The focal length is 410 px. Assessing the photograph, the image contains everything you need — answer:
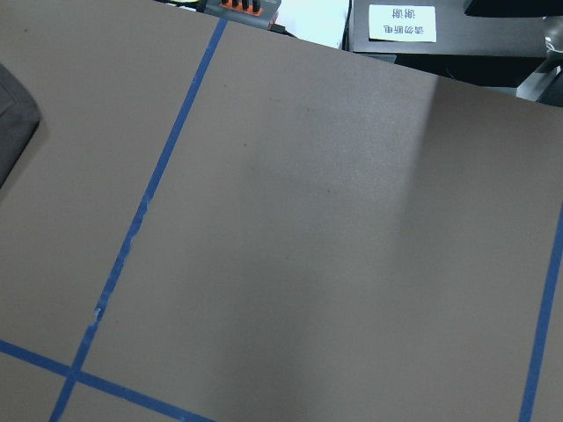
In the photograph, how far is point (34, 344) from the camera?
38.9cm

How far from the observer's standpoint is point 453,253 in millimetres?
395

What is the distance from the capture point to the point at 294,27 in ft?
1.886

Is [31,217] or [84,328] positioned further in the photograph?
[31,217]

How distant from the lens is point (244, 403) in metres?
0.371

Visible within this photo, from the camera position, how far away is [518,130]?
1.380 feet

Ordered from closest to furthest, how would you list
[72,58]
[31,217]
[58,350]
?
[58,350] < [31,217] < [72,58]

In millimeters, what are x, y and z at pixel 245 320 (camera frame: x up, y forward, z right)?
(-106, 387, -35)

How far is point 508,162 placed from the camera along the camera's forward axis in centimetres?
41.3

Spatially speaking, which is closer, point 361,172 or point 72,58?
point 361,172

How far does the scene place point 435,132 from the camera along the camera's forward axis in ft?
1.390

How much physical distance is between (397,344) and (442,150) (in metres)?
0.199

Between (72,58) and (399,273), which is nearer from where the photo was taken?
(399,273)

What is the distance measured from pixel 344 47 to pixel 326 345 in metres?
0.395

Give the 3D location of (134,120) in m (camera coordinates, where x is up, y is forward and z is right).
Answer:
(0.097, 0.439, -0.160)

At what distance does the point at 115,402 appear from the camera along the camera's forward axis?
0.375 m

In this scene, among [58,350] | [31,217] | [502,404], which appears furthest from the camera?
[31,217]

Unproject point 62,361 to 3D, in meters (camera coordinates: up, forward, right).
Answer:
(-0.144, 0.384, -0.208)

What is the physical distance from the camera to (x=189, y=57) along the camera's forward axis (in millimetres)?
454

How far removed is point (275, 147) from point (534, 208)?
26.5 cm

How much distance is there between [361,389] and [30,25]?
0.536 meters

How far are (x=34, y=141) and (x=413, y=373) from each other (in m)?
0.452

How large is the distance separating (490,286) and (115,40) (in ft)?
1.564
